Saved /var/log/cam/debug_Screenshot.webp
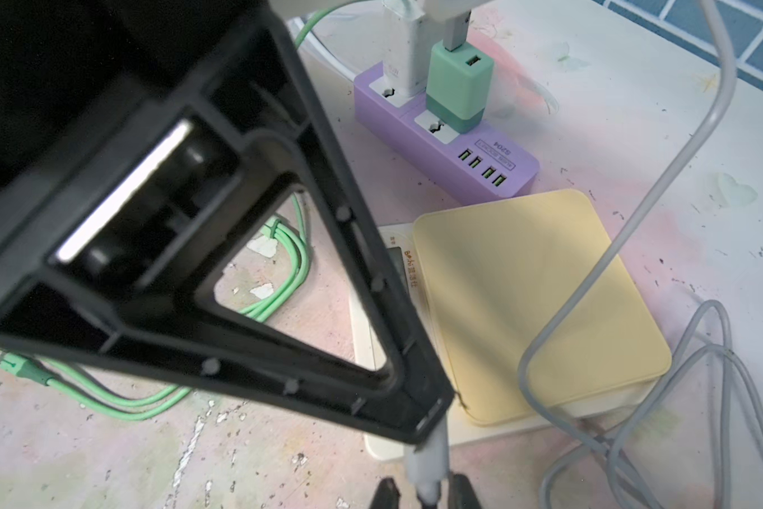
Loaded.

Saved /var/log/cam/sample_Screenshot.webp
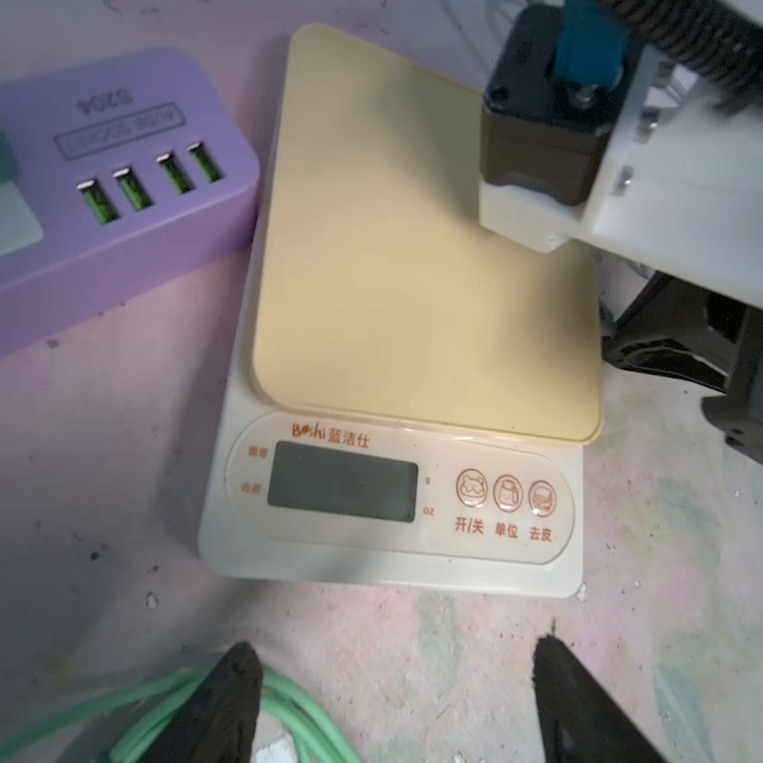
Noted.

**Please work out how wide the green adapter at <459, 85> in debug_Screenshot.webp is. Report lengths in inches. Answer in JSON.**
{"result_in": 1.8}

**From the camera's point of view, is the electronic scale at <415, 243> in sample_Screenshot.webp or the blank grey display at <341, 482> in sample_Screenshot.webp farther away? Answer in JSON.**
{"result": "electronic scale"}

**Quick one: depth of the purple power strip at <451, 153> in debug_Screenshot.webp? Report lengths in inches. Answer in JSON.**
{"result_in": 11.2}

